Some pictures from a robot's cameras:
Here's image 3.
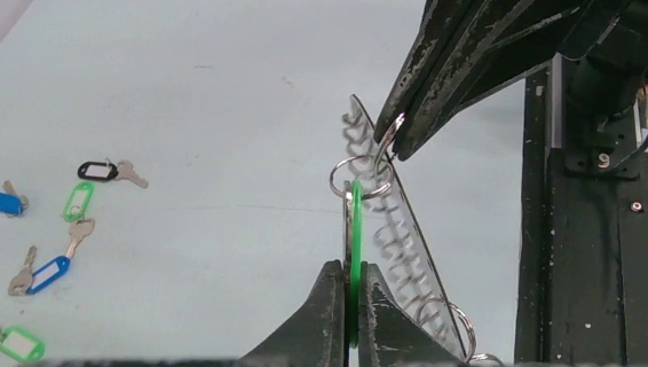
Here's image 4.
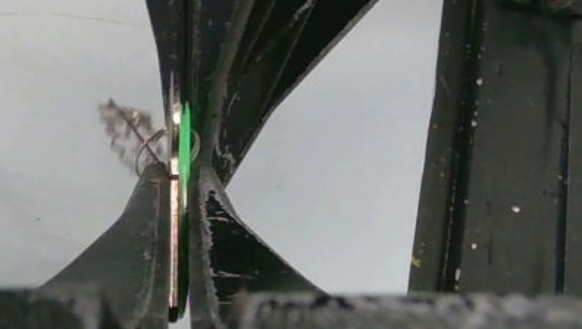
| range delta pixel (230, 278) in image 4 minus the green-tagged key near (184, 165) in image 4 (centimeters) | -5.6 |
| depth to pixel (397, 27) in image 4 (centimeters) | 47.2 |
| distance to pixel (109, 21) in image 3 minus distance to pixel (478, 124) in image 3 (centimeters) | 18.5 |
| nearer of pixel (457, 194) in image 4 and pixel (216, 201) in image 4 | pixel (216, 201) in image 4 |
